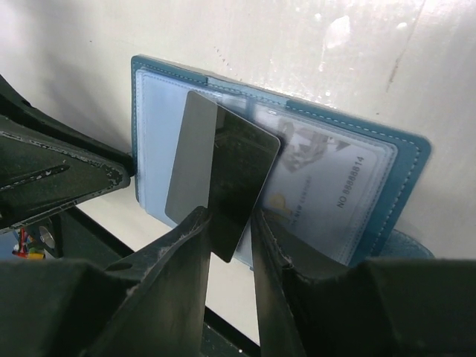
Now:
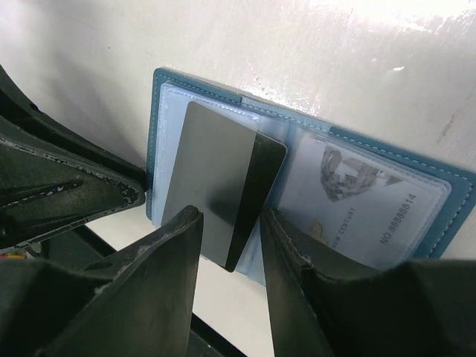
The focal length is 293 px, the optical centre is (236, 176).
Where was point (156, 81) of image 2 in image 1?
[134, 68]
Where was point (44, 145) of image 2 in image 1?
[30, 132]
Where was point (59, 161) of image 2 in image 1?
[44, 146]
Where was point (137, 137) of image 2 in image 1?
[119, 124]
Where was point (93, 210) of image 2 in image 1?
[81, 192]
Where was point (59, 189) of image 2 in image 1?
[47, 173]
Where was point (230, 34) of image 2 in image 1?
[190, 12]
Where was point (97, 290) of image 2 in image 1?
on the gripper
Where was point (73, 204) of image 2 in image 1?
[61, 188]
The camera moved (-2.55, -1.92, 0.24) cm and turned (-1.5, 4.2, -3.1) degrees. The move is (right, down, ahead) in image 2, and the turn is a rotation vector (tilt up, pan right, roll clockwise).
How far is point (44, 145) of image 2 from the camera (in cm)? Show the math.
Match in image 1: (30, 132)
Lens distortion: small
With the camera's turn undone = (30, 132) rotated by (1.5, -4.2, 3.1) degrees = (-2, 109)
Shift in x = -2 - 44 = -46 px
Pixels from centre = -2 - 236 = -238 px
Depth = (focal length * move right - pixels from centre * move ahead) / shift = (293 * (-2.55) - (-238) * 0.24) / (-46) = (-747.15 - (-57.12)) / (-46) = -690.03 / (-46) = 15.0 cm
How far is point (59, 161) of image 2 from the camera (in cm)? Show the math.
Match in image 1: (44, 146)
Lens distortion: small
With the camera's turn undone = (44, 146) rotated by (1.5, -4.2, 3.1) degrees = (13, 125)
Shift in x = 13 - 59 = -46 px
Pixels from centre = 13 - 236 = -223 px
Depth = (focal length * move right - pixels from centre * move ahead) / shift = (293 * (-2.55) - (-223) * 0.24) / (-46) = (-747.15 - (-53.52)) / (-46) = -693.63 / (-46) = 15.1 cm
